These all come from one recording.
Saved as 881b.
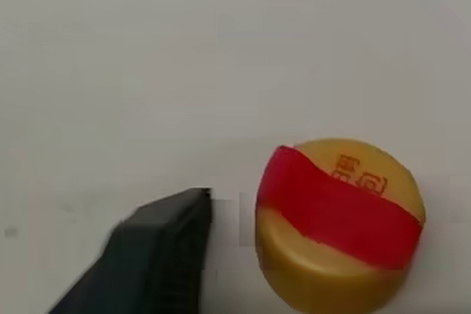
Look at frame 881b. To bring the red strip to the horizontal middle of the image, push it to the left.
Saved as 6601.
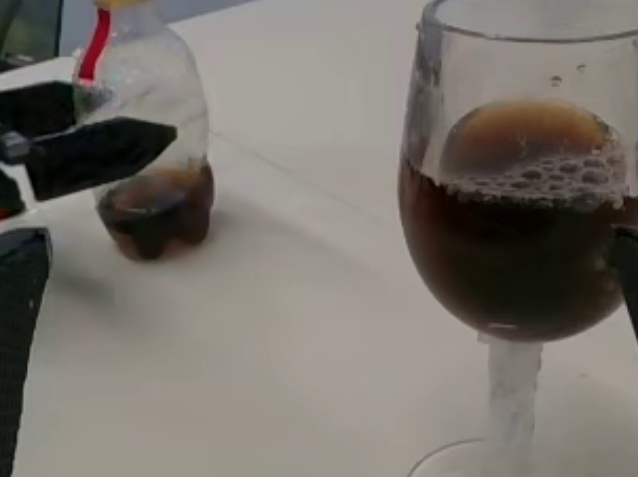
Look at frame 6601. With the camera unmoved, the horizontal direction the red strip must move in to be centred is right.
